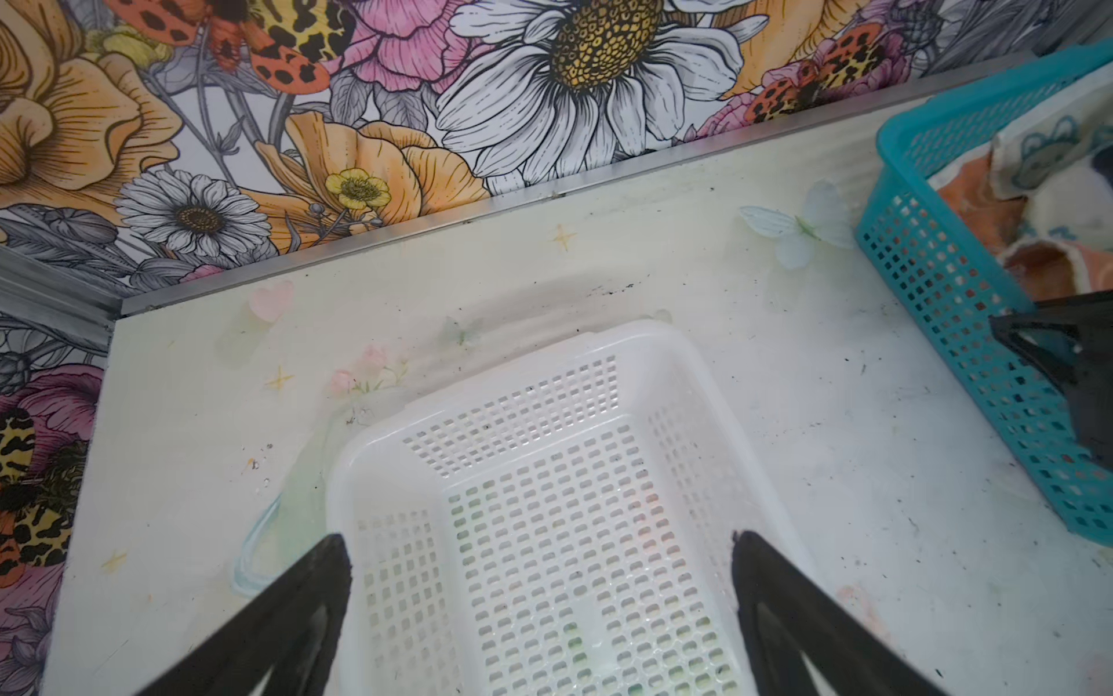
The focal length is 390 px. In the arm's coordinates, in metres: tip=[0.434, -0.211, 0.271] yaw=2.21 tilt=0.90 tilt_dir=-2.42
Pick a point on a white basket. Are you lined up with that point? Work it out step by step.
White basket: pixel (607, 334)
Where the gripper would land if lowered straight down: (573, 537)
Gap right in the picture ~ 0.033 m
Gap up in the picture ~ 0.124 m
Picture right, in the arm's axes = (cos(yaw), sin(yaw)) = (cos(2.21), sin(2.21)) = (-0.597, 0.803)
Picture up, in the arm's axes = (-sin(yaw), cos(yaw)) = (-0.803, -0.597)
Move = gap right * picture right + gap up * picture up = 0.033 * (-0.597, 0.803) + 0.124 * (-0.803, -0.597) = (-0.119, -0.048) m
Target = tip + move = (0.434, -0.211) + (-0.119, -0.048) = (0.315, -0.259) m
Length of the move = sqrt((-0.119)**2 + (-0.048)**2) = 0.128 m
Lined up (within 0.02 m)? 0.128 >= 0.02, so no
